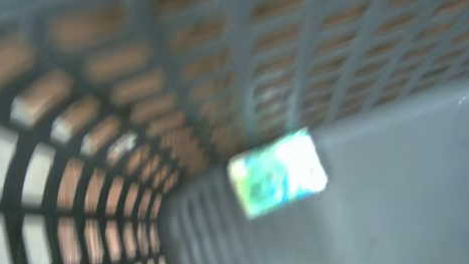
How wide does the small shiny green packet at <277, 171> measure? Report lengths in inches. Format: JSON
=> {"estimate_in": 2.0}
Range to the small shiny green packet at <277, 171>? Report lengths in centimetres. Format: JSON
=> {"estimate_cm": 28.2}
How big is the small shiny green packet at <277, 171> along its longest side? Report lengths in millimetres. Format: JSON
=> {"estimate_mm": 78}
